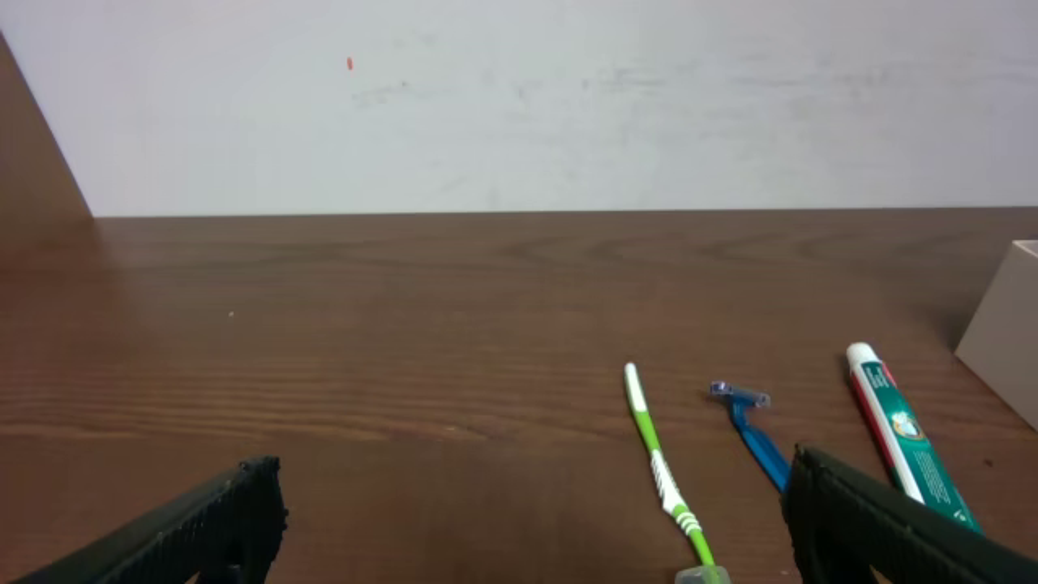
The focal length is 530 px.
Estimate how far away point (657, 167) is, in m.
0.586
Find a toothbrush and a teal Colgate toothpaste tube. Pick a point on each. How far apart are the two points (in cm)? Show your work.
Toothbrush: pixel (675, 508), depth ~ 26.6 cm
Teal Colgate toothpaste tube: pixel (925, 480), depth ~ 26.9 cm
Gap in the image plane ~ 13.1 cm
Depth gap = 26.9 - 26.6 = 0.3 cm
Distance = sqrt(gap in the image plane**2 + depth gap**2) = sqrt(13.1**2 + 0.3**2) = 13.1 cm
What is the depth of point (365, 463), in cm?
30.9
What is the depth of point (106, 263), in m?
0.539
